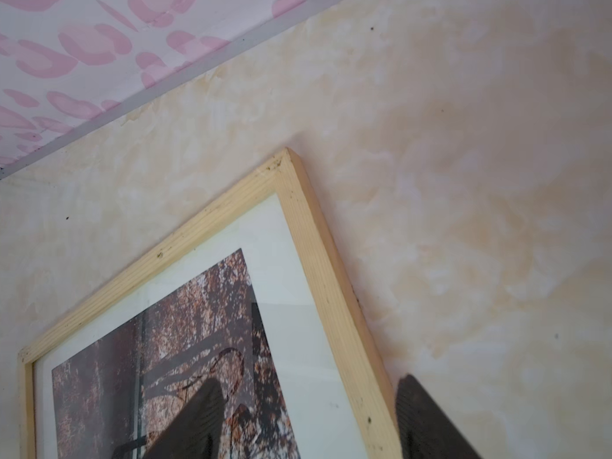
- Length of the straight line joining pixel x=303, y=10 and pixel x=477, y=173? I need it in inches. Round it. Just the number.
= 8
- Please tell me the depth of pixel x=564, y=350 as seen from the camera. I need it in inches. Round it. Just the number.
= 5
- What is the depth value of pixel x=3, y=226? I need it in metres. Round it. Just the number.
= 0.50
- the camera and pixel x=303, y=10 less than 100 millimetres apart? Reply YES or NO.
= NO
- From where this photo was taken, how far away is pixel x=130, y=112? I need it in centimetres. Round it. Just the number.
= 35
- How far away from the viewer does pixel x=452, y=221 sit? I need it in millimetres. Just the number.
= 167
